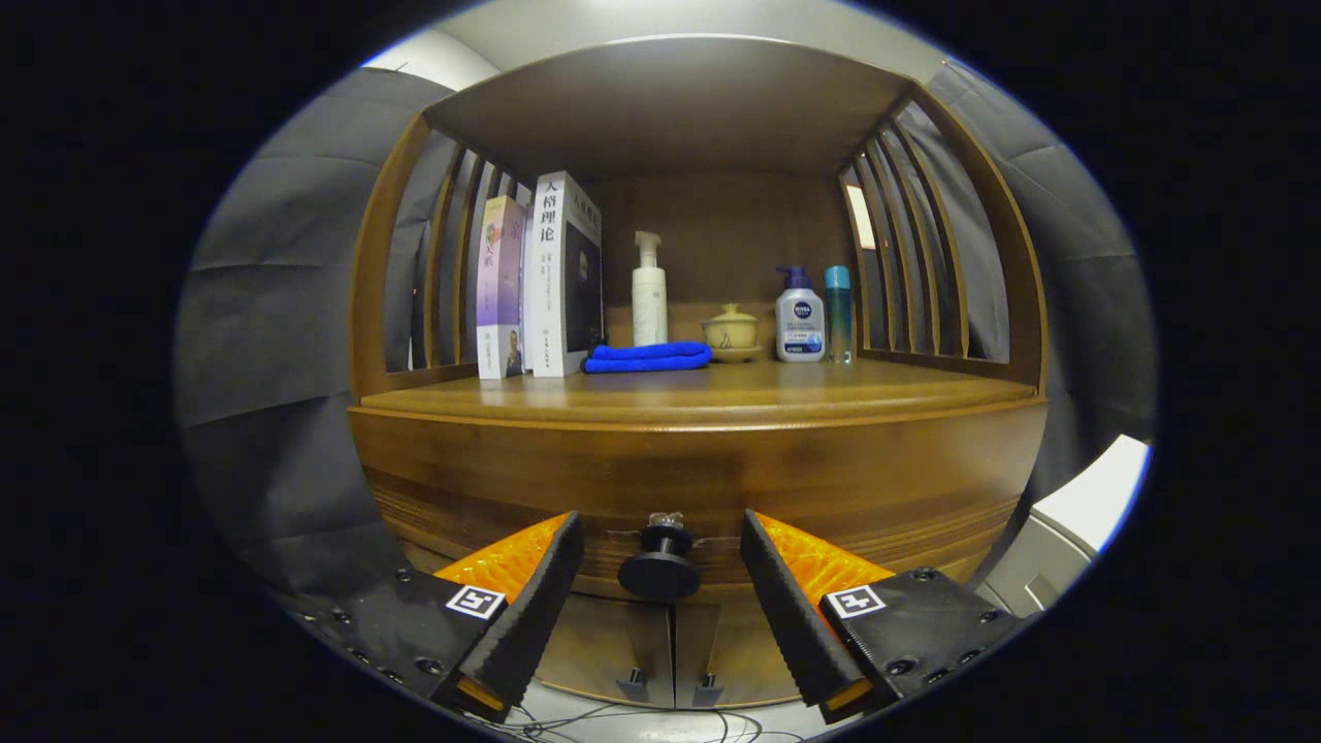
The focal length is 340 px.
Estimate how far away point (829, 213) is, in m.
0.449
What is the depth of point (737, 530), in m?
0.160
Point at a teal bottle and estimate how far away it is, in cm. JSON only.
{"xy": [838, 310], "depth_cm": 39.3}
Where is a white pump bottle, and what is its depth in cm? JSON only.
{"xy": [649, 292], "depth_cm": 40.1}
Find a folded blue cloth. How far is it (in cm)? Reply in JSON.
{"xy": [648, 357], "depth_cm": 35.5}
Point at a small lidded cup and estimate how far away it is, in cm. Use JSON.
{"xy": [732, 330], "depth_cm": 40.3}
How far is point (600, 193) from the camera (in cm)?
49.3
